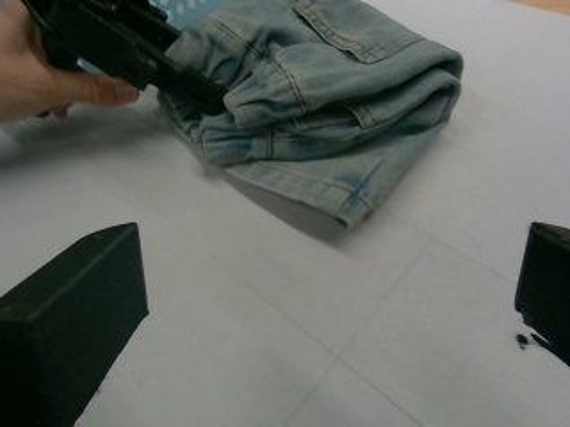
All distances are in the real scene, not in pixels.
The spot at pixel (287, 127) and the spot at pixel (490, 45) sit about 0.22 metres from each other.
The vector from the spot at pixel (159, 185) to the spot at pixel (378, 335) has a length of 0.18 metres.
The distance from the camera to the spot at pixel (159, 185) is 0.28 metres.
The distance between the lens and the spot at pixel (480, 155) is 0.26 metres.
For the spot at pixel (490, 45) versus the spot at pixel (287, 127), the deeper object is the spot at pixel (490, 45).
